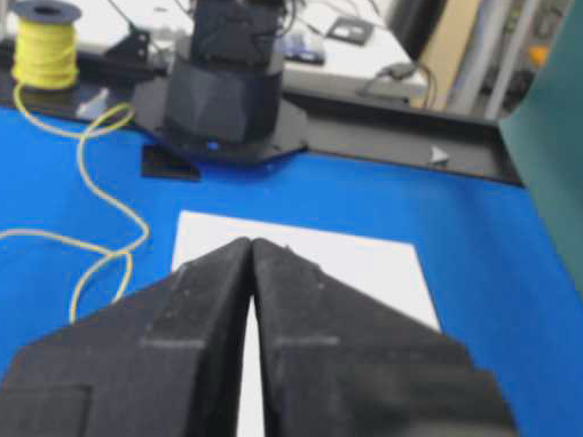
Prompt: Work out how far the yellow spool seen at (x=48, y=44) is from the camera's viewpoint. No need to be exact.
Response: That's 85 centimetres.

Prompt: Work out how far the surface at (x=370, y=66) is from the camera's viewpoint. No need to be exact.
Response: That's 119 centimetres.

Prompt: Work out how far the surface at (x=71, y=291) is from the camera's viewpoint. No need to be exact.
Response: That's 57 centimetres.

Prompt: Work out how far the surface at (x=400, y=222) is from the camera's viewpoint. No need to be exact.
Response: That's 76 centimetres.

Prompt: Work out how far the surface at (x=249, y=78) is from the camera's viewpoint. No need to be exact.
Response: That's 72 centimetres.

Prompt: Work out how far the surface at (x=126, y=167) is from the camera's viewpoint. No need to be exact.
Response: That's 76 centimetres.

